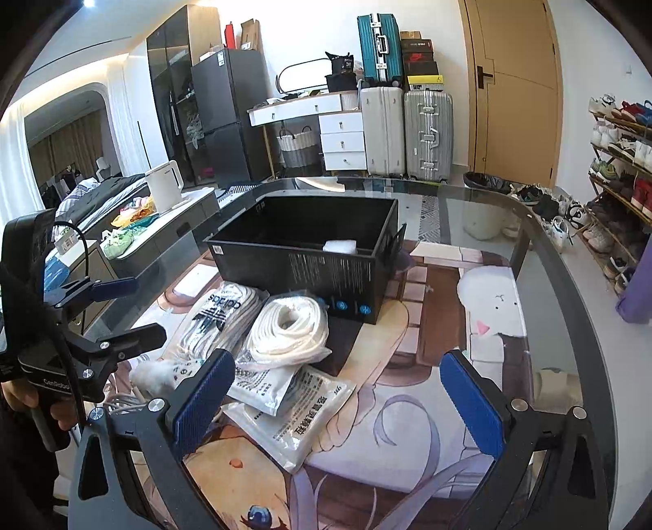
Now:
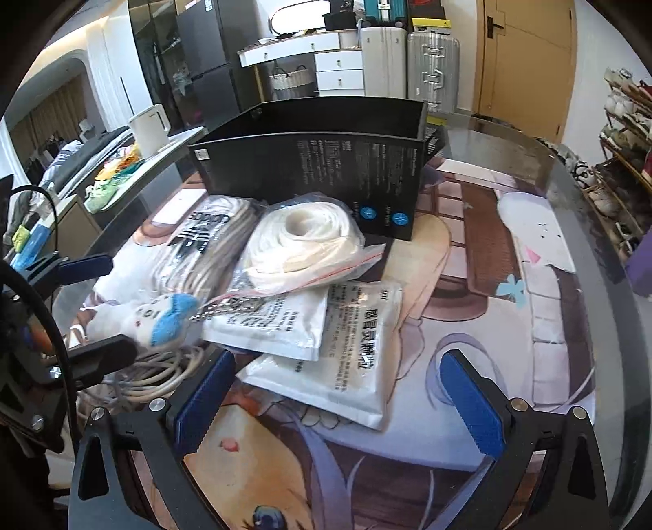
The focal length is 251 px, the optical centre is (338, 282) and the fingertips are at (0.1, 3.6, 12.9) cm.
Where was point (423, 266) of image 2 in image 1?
[380, 346]
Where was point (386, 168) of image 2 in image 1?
[351, 276]
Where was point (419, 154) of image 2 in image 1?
[373, 265]
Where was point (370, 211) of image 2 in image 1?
[343, 304]
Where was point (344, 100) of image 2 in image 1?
[331, 199]
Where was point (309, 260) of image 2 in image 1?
[287, 348]
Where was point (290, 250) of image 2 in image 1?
[277, 340]
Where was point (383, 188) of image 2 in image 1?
[350, 289]
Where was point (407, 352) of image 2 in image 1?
[362, 407]
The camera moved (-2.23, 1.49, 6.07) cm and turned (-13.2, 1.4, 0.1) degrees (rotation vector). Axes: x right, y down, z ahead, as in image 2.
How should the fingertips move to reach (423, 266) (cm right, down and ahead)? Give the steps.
Same point in image 1: (380, 346)
Lens distortion: small
Corrected for the turn = (380, 346) rotated by (13.2, -1.4, -0.1) degrees = (373, 287)
Shift in x = 373 - 423 = -50 px
Pixels from centre = 373 - 338 = 35 px
Depth = (focal length · move right - pixels from centre · move ahead) / shift = (251 · (-2.23) - 35 · 6.07) / (-50) = (-559.73 - 212.45) / (-50) = -772.18 / (-50) = 15.4 cm
Right of the camera ≈ 5.4 cm
Down from the camera ≈ -1.0 cm
From the fingertips = (right, down, depth) - fingertips = (5.4, -1.0, 15.4) - (0.1, 3.6, 12.9) = (5.3, -4.6, 2.5) cm
Between the fingers? no
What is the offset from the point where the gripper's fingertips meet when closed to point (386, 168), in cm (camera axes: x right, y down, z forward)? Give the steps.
Same point in image 1: (351, 276)
Lens distortion: too large to triangulate
Depth ≈ 13.0 cm
Right of the camera ≈ 2.7 cm
Down from the camera ≈ -6.5 cm
From the fingertips = (right, down, depth) - fingertips = (2.7, -6.5, 13.0) - (0.1, 3.6, 12.9) = (2.6, -10.1, 0.1) cm
Between the fingers? no
